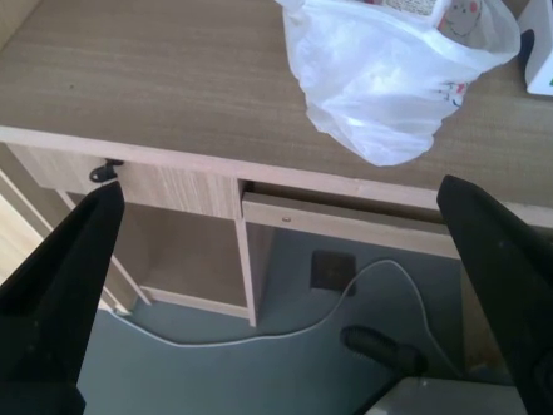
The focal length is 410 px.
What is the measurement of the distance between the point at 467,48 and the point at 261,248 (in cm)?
56.6

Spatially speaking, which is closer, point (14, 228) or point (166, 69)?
point (166, 69)

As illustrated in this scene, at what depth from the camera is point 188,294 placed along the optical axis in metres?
0.940

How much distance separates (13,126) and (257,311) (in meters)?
0.720

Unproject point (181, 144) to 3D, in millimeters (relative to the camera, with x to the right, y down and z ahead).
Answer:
(-97, -64, 412)

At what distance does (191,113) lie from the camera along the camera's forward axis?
17.14 inches

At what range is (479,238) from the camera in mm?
111

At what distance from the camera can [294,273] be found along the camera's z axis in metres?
1.107

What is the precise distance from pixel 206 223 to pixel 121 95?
0.611 metres

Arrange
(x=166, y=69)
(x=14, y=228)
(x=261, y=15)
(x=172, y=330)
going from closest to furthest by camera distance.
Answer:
(x=166, y=69) < (x=261, y=15) < (x=14, y=228) < (x=172, y=330)

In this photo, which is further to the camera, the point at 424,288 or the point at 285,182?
the point at 424,288

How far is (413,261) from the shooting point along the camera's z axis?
114.0 centimetres

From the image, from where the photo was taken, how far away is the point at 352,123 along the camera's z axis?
362mm

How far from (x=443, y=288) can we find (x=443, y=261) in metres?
0.083

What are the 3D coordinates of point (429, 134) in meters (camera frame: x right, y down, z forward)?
(0.136, -0.065, 0.379)

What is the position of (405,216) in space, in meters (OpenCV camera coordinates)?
(0.154, 0.011, 0.505)

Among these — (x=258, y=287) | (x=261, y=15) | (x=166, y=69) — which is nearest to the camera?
(x=166, y=69)

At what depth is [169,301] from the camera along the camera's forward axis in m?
1.009

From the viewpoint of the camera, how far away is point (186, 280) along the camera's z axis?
0.954 meters

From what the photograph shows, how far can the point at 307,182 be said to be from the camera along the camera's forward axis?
414mm

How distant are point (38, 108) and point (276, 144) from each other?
26.8 cm

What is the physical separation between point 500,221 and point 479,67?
30.7cm

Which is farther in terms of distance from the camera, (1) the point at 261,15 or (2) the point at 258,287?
(2) the point at 258,287
